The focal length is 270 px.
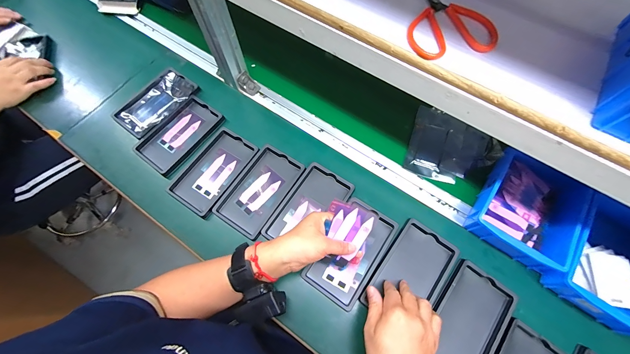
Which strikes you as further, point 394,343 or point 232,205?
point 232,205

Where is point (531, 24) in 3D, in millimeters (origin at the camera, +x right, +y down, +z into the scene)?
(272, -192, 334)

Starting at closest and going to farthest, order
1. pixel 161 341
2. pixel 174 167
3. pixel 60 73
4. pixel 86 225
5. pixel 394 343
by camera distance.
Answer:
pixel 161 341 < pixel 394 343 < pixel 174 167 < pixel 60 73 < pixel 86 225

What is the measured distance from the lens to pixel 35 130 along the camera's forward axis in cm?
62.9

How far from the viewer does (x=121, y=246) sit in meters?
1.131

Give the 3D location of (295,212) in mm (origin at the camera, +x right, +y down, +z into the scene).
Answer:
(-33, 62, 466)

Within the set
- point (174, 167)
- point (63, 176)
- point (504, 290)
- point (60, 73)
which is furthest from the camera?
point (63, 176)

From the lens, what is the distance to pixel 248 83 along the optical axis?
561 mm

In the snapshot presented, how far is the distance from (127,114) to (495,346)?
752mm

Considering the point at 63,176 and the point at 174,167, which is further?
the point at 63,176

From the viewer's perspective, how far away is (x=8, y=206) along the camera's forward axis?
2.224 ft

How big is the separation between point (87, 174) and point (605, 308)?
46.08 inches

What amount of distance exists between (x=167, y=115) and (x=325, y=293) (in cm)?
45.1

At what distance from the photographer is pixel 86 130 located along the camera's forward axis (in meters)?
0.537

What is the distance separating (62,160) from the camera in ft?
2.382

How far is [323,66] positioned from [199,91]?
1.386ft

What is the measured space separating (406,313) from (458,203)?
0.783ft

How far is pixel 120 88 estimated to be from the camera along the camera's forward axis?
57.1cm

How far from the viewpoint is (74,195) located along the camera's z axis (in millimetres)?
803

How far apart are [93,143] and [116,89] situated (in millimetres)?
127

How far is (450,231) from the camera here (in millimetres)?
467

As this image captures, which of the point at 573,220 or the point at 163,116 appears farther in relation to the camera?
the point at 163,116

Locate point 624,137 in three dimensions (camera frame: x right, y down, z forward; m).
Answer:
(0.298, -0.038, 0.257)
